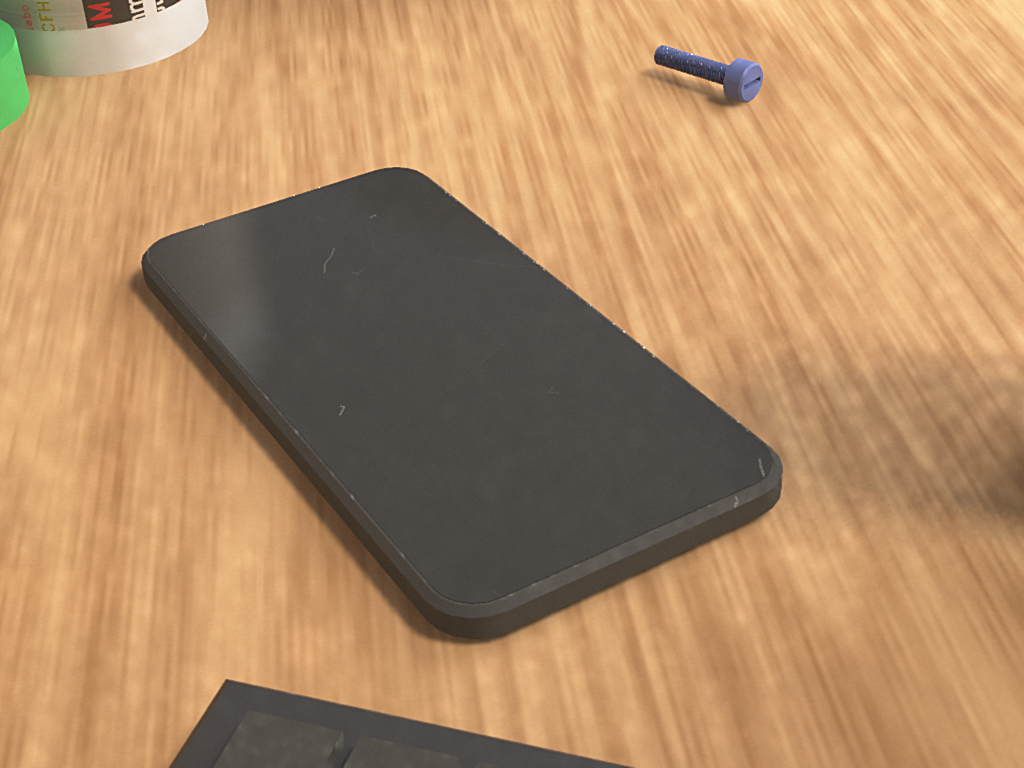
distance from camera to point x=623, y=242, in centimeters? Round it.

Roughly 40 centimeters

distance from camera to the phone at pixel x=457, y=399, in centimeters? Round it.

Roughly 33 centimeters

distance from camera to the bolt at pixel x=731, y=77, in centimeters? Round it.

Roughly 45 centimeters

